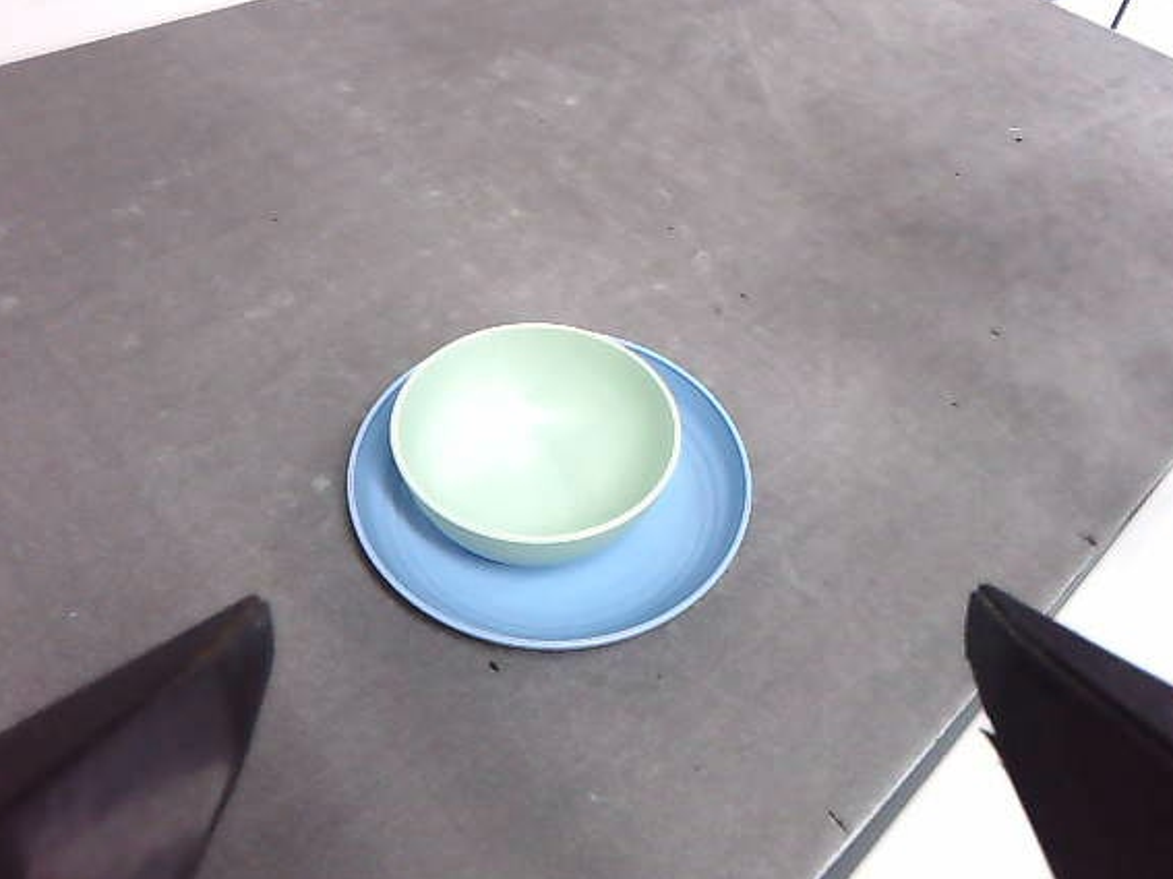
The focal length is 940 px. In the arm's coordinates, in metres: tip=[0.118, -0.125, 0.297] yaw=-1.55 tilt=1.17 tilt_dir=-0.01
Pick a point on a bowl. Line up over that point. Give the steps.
Bowl: at (536, 437)
Where the gripper would land: below the picture
Gap right in the picture ≈ -0.031 m
Gap up in the picture ≈ 0.285 m
Picture right, in the arm's axes = (cos(yaw), sin(yaw)) = (cos(-1.55), sin(-1.55)) = (0.021, -1.000)
Picture up, in the arm's axes = (-sin(yaw), cos(yaw)) = (1.000, 0.021)
Move = gap right × picture right + gap up × picture up = -0.031 × (0.021, -1.000) + 0.285 × (1.000, 0.021) = (0.284, 0.037) m
Target = tip + move = (0.118, -0.125) + (0.284, 0.037) = (0.402, -0.088) m
Length of the move = √(0.284² + 0.037²) = 0.286 m
Lined up before moving (within 0.02 m)? 0.286 ≥ 0.02, so no
